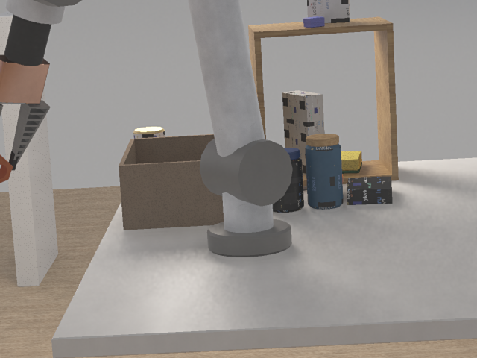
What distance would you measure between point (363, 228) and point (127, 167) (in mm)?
441

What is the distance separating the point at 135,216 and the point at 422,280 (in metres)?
0.649

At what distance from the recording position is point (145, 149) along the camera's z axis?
2.814 m

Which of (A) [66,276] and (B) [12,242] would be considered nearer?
(A) [66,276]

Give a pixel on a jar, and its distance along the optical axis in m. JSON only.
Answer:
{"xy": [323, 171], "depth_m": 2.603}

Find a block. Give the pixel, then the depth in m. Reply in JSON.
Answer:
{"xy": [314, 22], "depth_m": 2.797}

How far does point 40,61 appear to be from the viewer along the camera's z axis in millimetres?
2016

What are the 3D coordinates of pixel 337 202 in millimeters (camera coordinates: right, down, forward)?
(187, 44, 2622)

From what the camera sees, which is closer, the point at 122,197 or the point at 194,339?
the point at 194,339

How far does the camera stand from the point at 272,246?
2.302 m

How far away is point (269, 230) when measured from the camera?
7.622 feet

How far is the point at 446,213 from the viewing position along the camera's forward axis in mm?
2530

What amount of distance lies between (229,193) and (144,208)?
10.74 inches

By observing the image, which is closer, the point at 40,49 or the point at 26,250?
the point at 40,49

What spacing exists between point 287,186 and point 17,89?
517 millimetres

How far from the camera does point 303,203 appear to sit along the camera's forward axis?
2.632m

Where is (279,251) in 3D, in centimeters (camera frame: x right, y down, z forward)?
(6.9, 12.1, 231.7)

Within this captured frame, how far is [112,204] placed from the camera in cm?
701.3

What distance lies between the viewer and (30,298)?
17.599 ft
